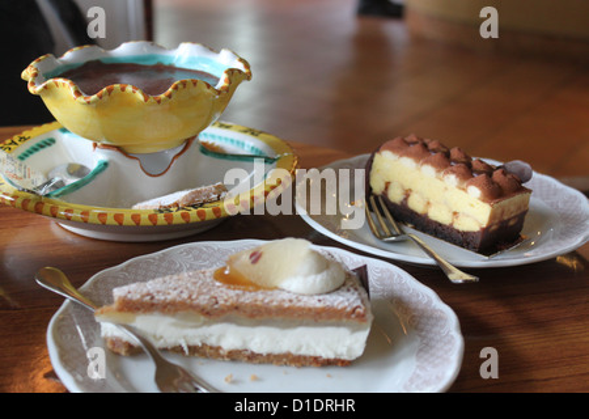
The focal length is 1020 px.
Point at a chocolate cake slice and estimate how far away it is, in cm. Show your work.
Pixel: (449, 193)
Endpoints: (369, 160), (522, 224)
Size in the image = √((522 - 369)² + (224 - 160)²) = 166 px
Actual size ≈ 9.8 cm
Distance from the camera = focal length · actual size / size in the image = 1020 · 9.8 / 166 = 60.2 cm
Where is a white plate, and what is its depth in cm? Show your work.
Pixel: (385, 358)
Endpoints: (51, 330), (460, 338)
Size in the image = √((460 - 51)² + (338 - 330)²) = 409 px
Actual size ≈ 18.3 cm
Distance from the camera = focal length · actual size / size in the image = 1020 · 18.3 / 409 = 45.6 cm
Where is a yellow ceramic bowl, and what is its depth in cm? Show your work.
Pixel: (132, 104)
Endpoints: (33, 93), (250, 77)
Size in the image = √((250 - 33)² + (93 - 77)²) = 218 px
Actual size ≈ 12.0 cm
Distance from the camera = focal length · actual size / size in the image = 1020 · 12.0 / 218 = 56.1 cm
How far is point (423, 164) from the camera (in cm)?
61.4
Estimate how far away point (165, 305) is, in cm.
45.5
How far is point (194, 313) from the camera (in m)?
0.456
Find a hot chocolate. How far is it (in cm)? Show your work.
Pixel: (131, 76)
Endpoints: (59, 76), (217, 77)
Size in the image = √((217 - 59)² + (77 - 76)²) = 158 px
Actual size ≈ 9.4 cm
Distance from the camera = focal length · actual size / size in the image = 1020 · 9.4 / 158 = 60.7 cm
